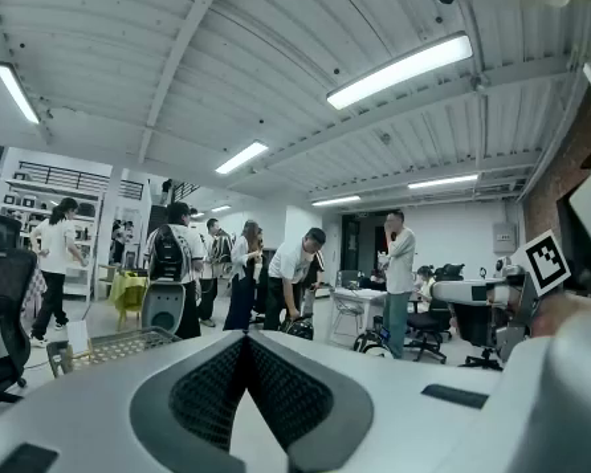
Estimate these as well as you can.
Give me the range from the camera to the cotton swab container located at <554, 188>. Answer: I don't see any cotton swab container in this image.
